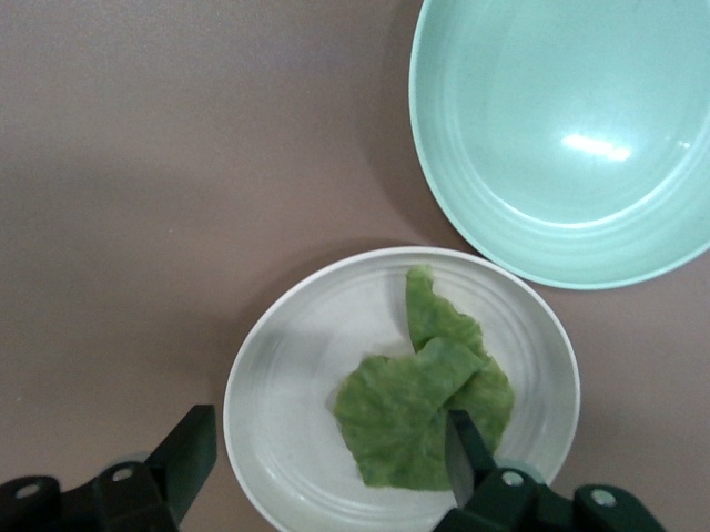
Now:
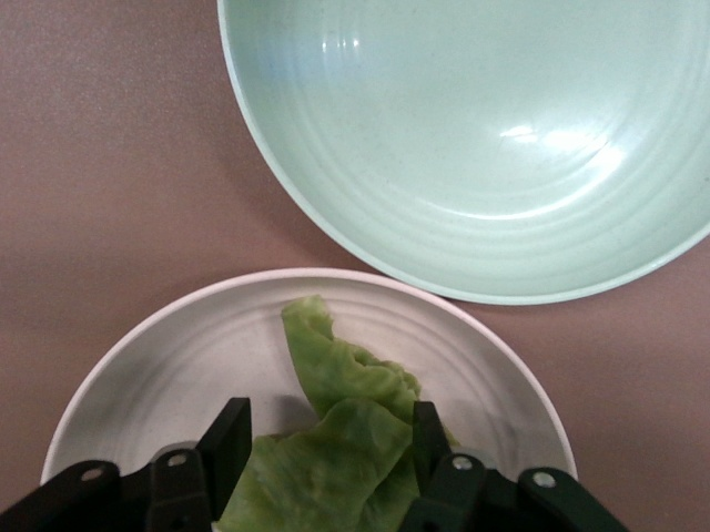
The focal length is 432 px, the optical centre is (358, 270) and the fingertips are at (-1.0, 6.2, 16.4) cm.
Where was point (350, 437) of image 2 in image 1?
[437, 362]
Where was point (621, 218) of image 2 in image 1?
[640, 236]
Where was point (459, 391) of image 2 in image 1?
[507, 340]
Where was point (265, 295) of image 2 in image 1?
[394, 260]
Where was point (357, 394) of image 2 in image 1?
[447, 334]
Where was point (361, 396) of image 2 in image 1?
[449, 336]
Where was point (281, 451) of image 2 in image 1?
[388, 367]
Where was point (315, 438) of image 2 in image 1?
[414, 361]
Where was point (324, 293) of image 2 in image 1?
[433, 263]
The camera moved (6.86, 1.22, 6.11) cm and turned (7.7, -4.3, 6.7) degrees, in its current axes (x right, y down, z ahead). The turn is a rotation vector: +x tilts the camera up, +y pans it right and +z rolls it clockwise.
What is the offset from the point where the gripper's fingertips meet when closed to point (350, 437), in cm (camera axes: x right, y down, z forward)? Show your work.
In image 1: (437, 362)
Lens distortion: small
With the camera's turn undone = (437, 362) rotated by (-7.7, 4.3, -6.7) degrees = (489, 414)
Disparity in x = 489 − 350 = 139 px
Pixels from centre = 489 − 358 = 131 px
Depth = (focal length × move right − pixels from centre × move ahead) ÷ disparity = (432 × 6.86 − 131 × 6.11) ÷ 139 = (2963.52 − 800.41) ÷ 139 = 2163.11 ÷ 139 = 15.6 cm
Right of the camera = (x − centre x) × depth ÷ focal length = (350 − 358) × 15.6 ÷ 432 = -0.3 cm
Down from the camera = (y − centre y) × depth ÷ focal length = (437 − 270) × 15.6 ÷ 432 = 6.0 cm
From the fingertips = (right, down, depth) − fingertips = (-0.3, 6.0, 15.6) − (-1.0, 6.2, 16.4) = (0.7, -0.2, -0.8) cm
Would the fingertips close on that exact spot? yes
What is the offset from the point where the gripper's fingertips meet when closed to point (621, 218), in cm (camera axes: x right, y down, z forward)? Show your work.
In image 1: (640, 236)
Lens distortion: small
With the camera's turn undone = (640, 236) rotated by (-7.7, 4.3, -6.7) degrees = (684, 258)
Disparity in x = 684 − 621 = 63 px
Pixels from centre = 684 − 358 = 326 px
Depth = (focal length × move right − pixels from centre × move ahead) ÷ disparity = (432 × 6.86 − 326 × 6.11) ÷ 63 = (2963.52 − 1991.86) ÷ 63 = 971.66 ÷ 63 = 15.4 cm
Right of the camera = (x − centre x) × depth ÷ focal length = (621 − 358) × 15.4 ÷ 432 = 9.4 cm
Down from the camera = (y − centre y) × depth ÷ focal length = (218 − 270) × 15.4 ÷ 432 = -1.9 cm
From the fingertips = (right, down, depth) − fingertips = (9.4, -1.9, 15.4) − (-1.0, 6.2, 16.4) = (10.4, -8.1, -1.0) cm
Would the fingertips close on that exact spot? no
